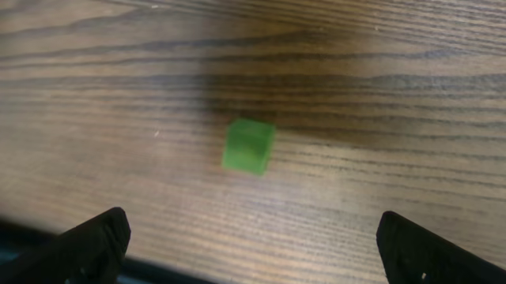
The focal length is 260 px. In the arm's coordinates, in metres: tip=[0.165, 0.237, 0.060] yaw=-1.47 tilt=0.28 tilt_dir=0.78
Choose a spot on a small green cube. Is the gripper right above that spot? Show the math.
Small green cube: at (249, 146)
Spot straight below the gripper: (275, 157)
Gap right in the image: about -0.013 m
Gap up in the image: about 0.015 m
Image right, in the arm's axes = (cos(yaw), sin(yaw)) = (cos(-1.47), sin(-1.47)) = (0.101, -0.995)
Image up, in the arm's axes = (-sin(yaw), cos(yaw)) = (0.995, 0.101)
Move = gap right * image right + gap up * image up = -0.013 * (0.101, -0.995) + 0.015 * (0.995, 0.101) = (0.014, 0.014) m
New position = tip + move = (0.165, 0.237) + (0.014, 0.014) = (0.179, 0.251) m
Length of the move = sqrt(0.014^2 + 0.014^2) = 0.01980 m
Lined up (within 0.02 m)? 0.01980 < 0.02, so yes
